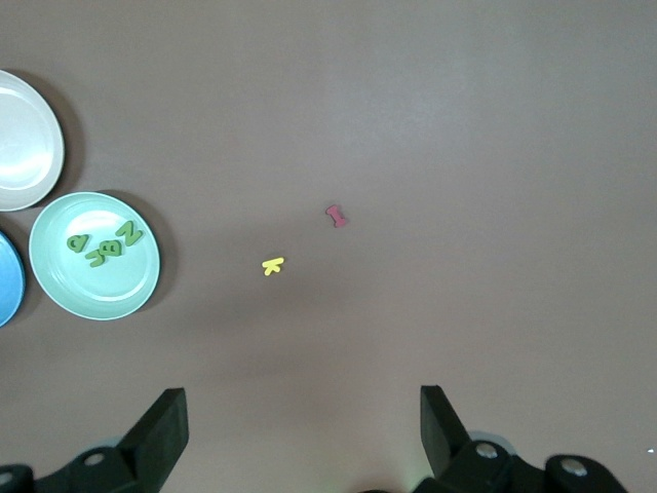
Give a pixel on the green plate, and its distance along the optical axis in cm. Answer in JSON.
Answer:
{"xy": [62, 293], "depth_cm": 62.3}

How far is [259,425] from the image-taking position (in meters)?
0.680

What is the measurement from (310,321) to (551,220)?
40.0 centimetres

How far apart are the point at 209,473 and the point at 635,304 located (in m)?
0.767

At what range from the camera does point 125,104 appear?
574 mm

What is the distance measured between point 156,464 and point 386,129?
1.725ft

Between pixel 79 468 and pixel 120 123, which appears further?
pixel 120 123

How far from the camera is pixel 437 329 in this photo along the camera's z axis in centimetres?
63.4

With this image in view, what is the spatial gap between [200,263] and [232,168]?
0.512 feet

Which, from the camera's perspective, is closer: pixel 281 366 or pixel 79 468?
pixel 79 468

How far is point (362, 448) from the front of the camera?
0.684 meters

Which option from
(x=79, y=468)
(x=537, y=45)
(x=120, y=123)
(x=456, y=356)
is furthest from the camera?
(x=456, y=356)

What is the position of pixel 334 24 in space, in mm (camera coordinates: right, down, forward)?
(5, -309, 544)

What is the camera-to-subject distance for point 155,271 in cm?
60.6

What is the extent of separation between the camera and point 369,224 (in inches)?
23.67

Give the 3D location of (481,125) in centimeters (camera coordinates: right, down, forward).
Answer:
(21.7, -17.5, 56.7)

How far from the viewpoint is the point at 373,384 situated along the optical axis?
65.8 centimetres

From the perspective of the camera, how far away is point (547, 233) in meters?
0.597
